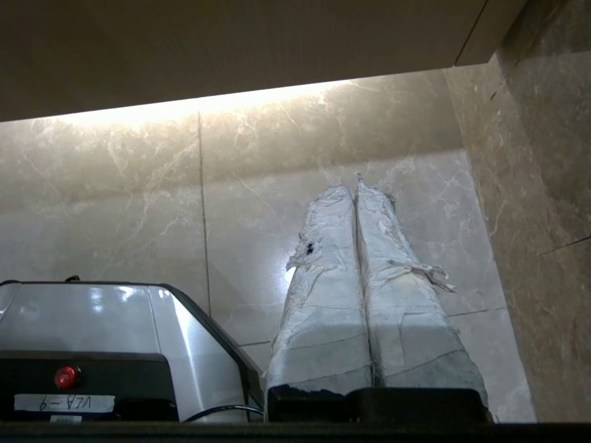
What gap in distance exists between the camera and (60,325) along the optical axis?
54.5 cm

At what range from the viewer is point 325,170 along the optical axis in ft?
2.796

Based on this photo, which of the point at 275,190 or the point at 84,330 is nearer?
the point at 84,330

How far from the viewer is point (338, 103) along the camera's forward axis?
2.943 feet

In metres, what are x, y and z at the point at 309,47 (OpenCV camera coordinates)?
(0.022, -0.260, 0.584)

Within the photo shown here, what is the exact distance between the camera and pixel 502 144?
69.7 cm

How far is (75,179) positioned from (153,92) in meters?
0.354

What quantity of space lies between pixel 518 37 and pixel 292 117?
46.6 centimetres

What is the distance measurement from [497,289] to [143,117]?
845mm

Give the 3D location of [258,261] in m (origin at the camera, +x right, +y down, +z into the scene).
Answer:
(-0.073, 0.081, 0.803)

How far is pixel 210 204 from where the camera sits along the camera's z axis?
83.8 cm

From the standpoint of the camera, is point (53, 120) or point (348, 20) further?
point (53, 120)

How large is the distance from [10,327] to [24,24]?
38.8 centimetres

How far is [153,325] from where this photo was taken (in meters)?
0.542

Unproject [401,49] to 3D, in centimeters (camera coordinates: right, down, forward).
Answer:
(16.9, -27.4, 61.6)

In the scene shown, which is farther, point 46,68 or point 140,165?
point 140,165

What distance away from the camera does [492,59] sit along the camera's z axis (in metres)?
0.689

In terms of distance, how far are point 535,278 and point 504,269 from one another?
10.6 cm

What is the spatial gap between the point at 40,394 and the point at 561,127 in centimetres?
79.1

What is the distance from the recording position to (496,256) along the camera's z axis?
30.38 inches

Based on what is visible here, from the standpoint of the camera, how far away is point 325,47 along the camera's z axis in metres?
0.592
